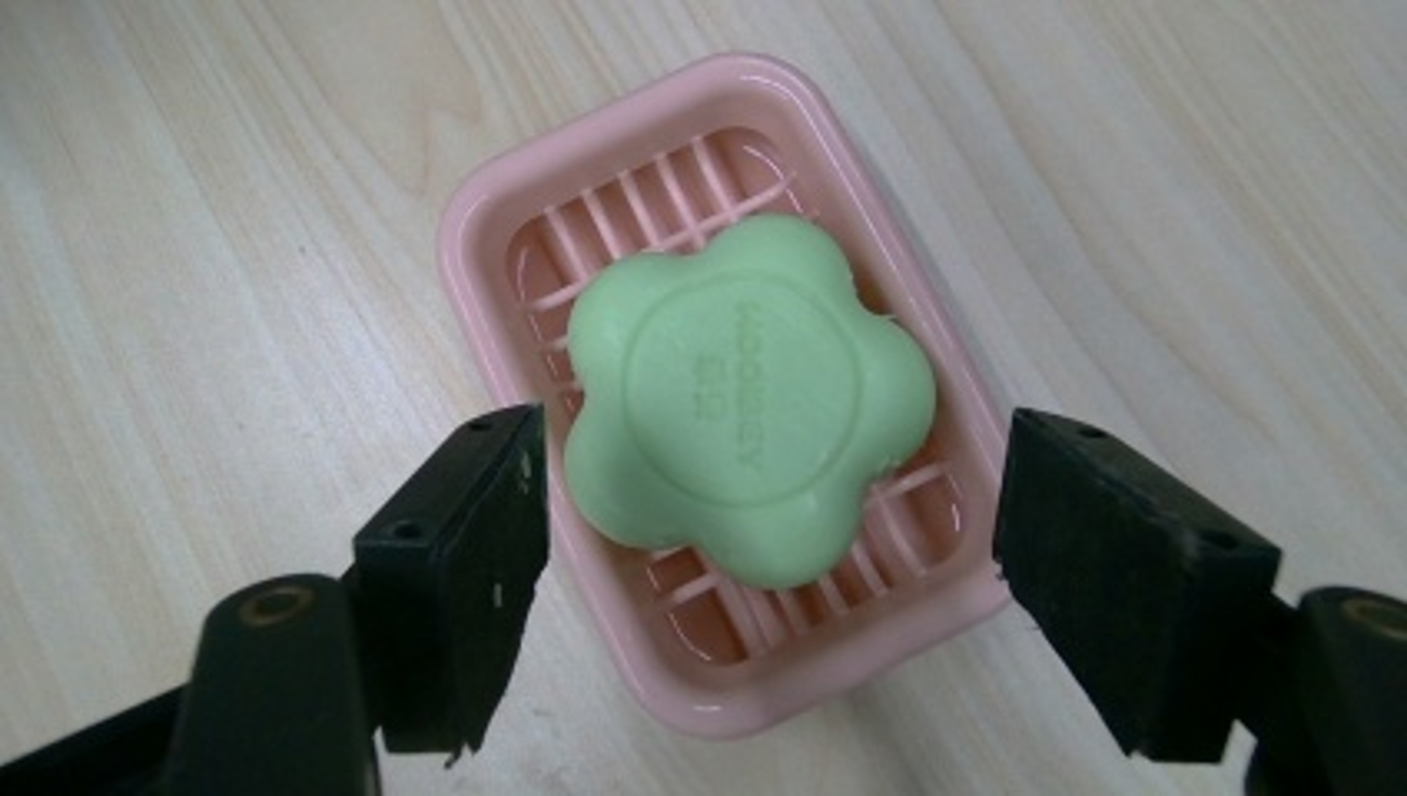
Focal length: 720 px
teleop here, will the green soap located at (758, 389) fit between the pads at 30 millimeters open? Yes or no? No
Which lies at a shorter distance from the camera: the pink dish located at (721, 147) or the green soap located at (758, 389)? green soap
